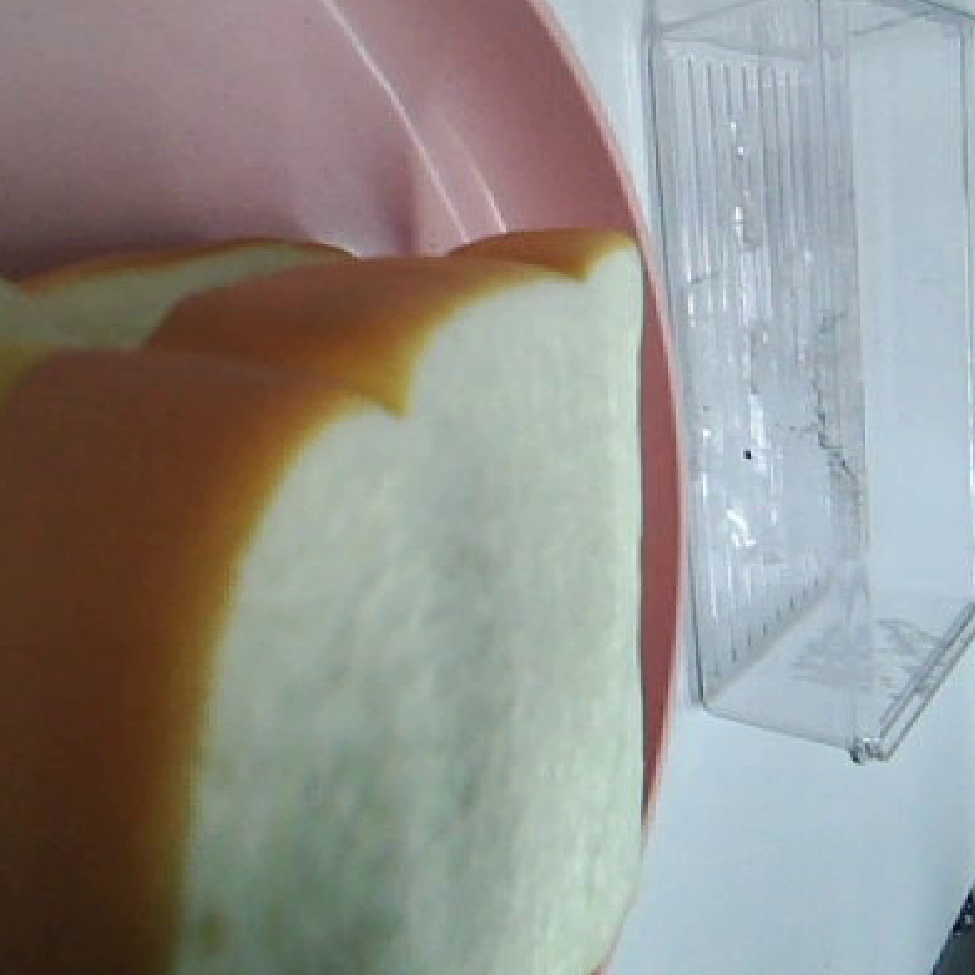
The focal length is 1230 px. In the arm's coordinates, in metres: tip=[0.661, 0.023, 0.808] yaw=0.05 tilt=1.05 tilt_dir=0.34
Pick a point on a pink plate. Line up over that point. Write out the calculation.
Pink plate: pixel (73, 103)
Where the gripper would land: (103, 686)
Gap right in the image ≈ -0.001 m
Gap up in the image ≈ 0.074 m
Image right, in the arm's axes = (cos(yaw), sin(yaw)) = (cos(0.05), sin(0.05)) = (0.999, 0.050)
Image up, in the arm's axes = (-sin(yaw), cos(yaw)) = (-0.050, 0.999)
Move = gap right × image right + gap up × image up = -0.001 × (0.999, 0.050) + 0.074 × (-0.050, 0.999) = (-0.005, 0.074) m
Goal = tip + move = (0.661, 0.023) + (-0.005, 0.074) = (0.656, 0.097) m
Distance to move = √((-0.005)² + 0.074²) = 0.074 m
Lined up before moving (within 0.02 m)? 0.074 ≥ 0.02, so no
